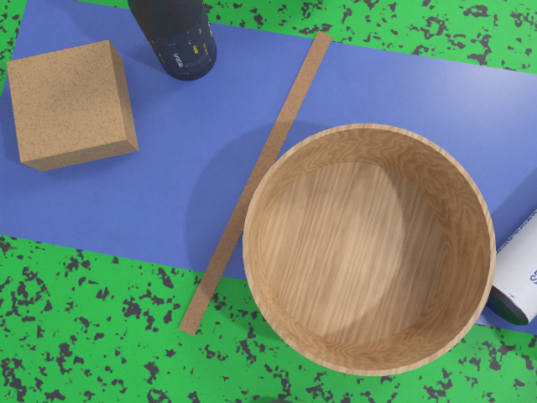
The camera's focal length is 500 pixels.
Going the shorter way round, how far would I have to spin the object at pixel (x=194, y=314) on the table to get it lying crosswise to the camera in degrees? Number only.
65
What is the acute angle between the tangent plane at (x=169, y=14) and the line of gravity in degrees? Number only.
26
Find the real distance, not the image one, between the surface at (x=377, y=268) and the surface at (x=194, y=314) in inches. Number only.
6
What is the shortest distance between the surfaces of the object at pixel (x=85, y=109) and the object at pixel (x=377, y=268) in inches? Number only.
5
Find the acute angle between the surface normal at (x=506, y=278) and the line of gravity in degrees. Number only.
33
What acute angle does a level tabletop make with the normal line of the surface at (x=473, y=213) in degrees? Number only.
3
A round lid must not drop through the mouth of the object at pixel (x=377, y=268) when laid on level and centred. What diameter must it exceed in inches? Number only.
7
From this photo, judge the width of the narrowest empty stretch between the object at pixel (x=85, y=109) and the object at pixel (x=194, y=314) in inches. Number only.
4
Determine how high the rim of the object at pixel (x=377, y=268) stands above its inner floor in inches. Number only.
3
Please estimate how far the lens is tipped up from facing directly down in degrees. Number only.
9
